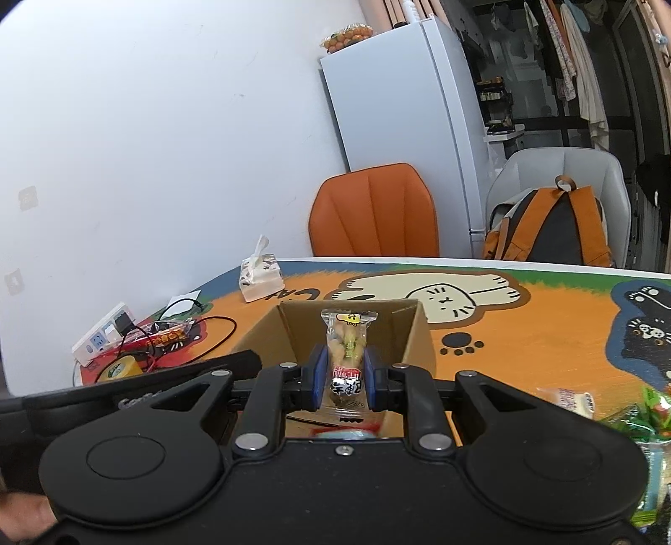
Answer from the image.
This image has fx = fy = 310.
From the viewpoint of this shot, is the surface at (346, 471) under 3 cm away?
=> no
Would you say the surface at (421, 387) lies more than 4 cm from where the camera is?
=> yes
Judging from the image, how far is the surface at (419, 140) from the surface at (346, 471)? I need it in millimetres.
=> 1184 mm
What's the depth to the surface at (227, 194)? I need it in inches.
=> 35.8 in
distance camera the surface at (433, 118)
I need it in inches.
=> 39.2 in
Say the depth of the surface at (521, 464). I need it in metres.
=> 0.044 m
